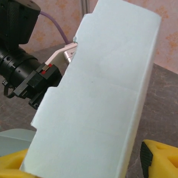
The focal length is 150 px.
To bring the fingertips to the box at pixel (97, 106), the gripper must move 0.2 centimeters to the left, 4.0 centimeters up and 1.6 centimeters back.
